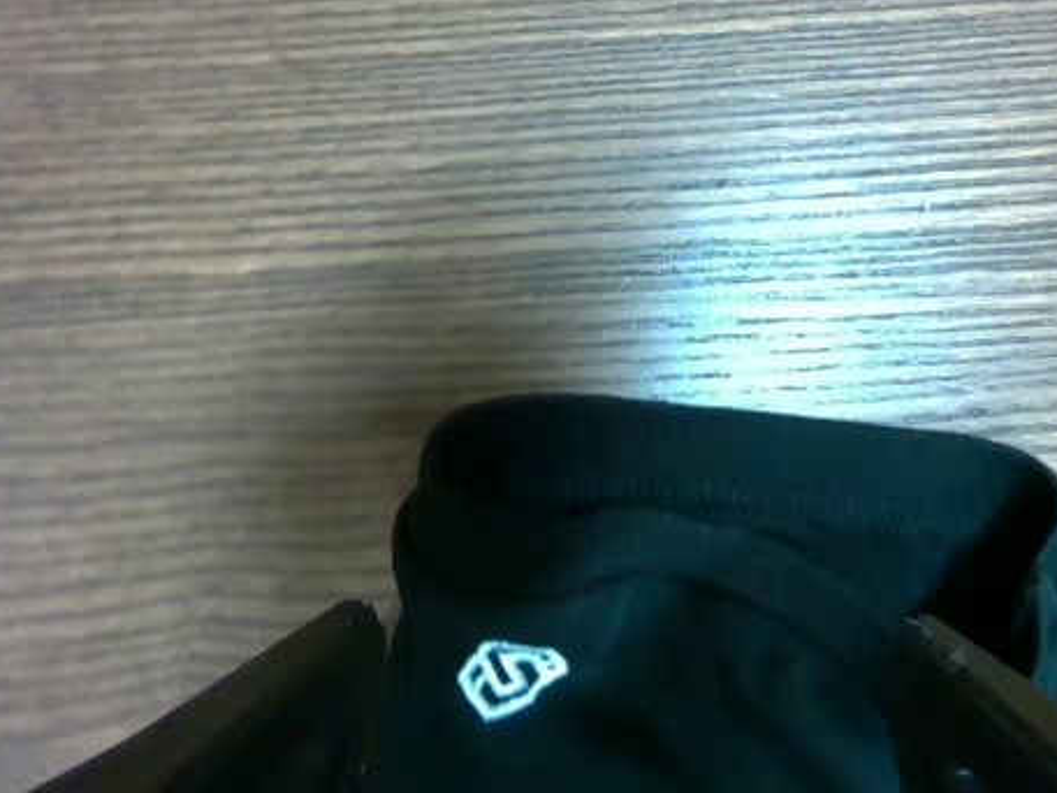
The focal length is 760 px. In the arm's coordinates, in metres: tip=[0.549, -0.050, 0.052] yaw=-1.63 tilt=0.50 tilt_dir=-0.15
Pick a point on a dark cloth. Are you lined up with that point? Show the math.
Dark cloth: at (703, 548)
Where the gripper would land: (625, 567)
Offset right in the image ≈ 0.015 m
Offset up in the image ≈ 0.003 m
Image right, in the arm's axes = (cos(yaw), sin(yaw)) = (cos(-1.63), sin(-1.63)) = (-0.059, -0.998)
Image up, in the arm's axes = (-sin(yaw), cos(yaw)) = (0.998, -0.059)
Move = offset right · image right + offset up · image up = 0.015 · (-0.059, -0.998) + 0.003 · (0.998, -0.059) = (0.002, -0.015) m
Target = tip + move = (0.549, -0.050) + (0.002, -0.015) = (0.551, -0.065) m
Distance to move = √(0.002² + (-0.015)²) = 0.015 m
Lined up (within 0.02 m)? 0.015 < 0.02, so yes
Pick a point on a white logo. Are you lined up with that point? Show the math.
White logo: at (508, 673)
Where the gripper would land: (625, 567)
Offset right in the image ≈ -0.021 m
Offset up in the image ≈ -0.018 m
Image right, in the arm's axes = (cos(yaw), sin(yaw)) = (cos(-1.63), sin(-1.63)) = (-0.059, -0.998)
Image up, in the arm's axes = (-sin(yaw), cos(yaw)) = (0.998, -0.059)
Move = offset right · image right + offset up · image up = -0.021 · (-0.059, -0.998) + (-0.018) · (0.998, -0.059) = (-0.017, 0.022) m
Target = tip + move = (0.549, -0.050) + (-0.017, 0.022) = (0.532, -0.028) m
Distance to move = √((-0.017)² + 0.022²) = 0.028 m
Lined up (within 0.02 m)? 0.028 ≥ 0.02, so no
